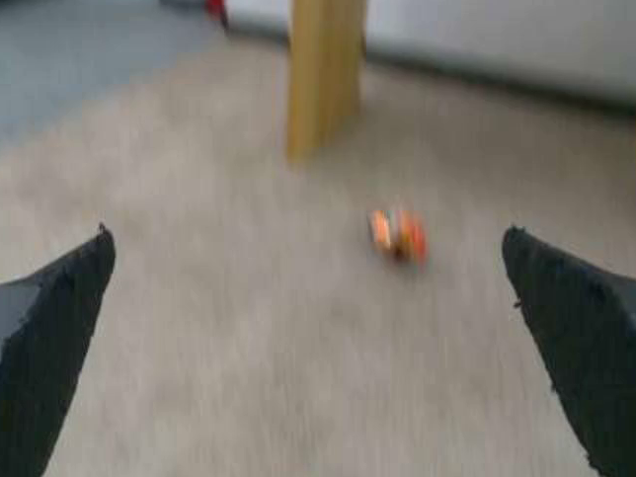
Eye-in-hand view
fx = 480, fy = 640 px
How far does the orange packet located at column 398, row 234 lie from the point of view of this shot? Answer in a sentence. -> The orange packet located at column 398, row 234 sits about 72.3 centimetres away.
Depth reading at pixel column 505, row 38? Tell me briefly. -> About 131.9 centimetres.
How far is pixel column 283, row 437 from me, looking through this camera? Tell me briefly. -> Looks like 51.1 centimetres.
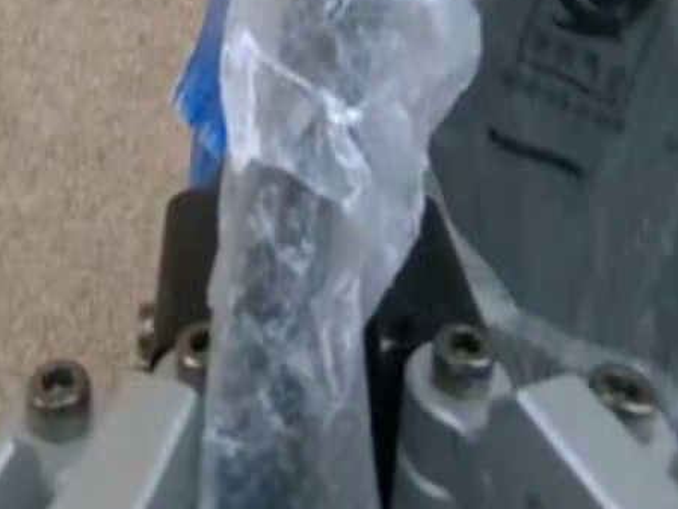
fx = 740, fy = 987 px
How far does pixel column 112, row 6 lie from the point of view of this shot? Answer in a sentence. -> Pixel column 112, row 6 sits about 30.9 centimetres away.
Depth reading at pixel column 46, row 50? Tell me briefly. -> About 30.3 centimetres.
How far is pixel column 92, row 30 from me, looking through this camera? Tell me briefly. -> Looks like 30.7 centimetres.
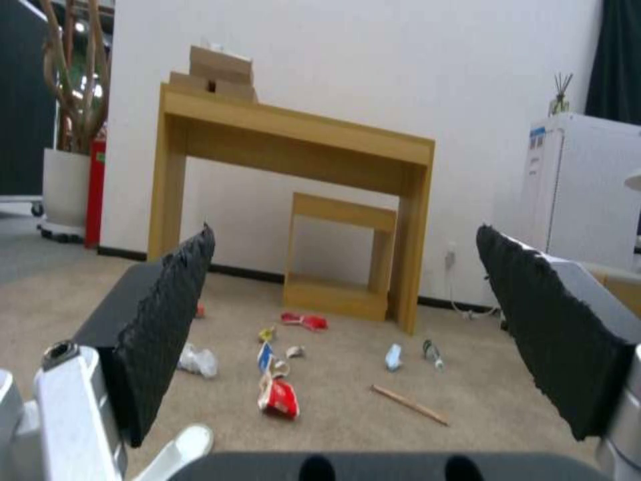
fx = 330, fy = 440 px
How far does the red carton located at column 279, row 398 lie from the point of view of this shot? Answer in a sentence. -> The red carton located at column 279, row 398 sits about 86.9 centimetres away.
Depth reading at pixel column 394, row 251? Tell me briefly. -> About 195.2 centimetres.
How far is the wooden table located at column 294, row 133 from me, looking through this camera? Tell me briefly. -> Looks like 157.3 centimetres.
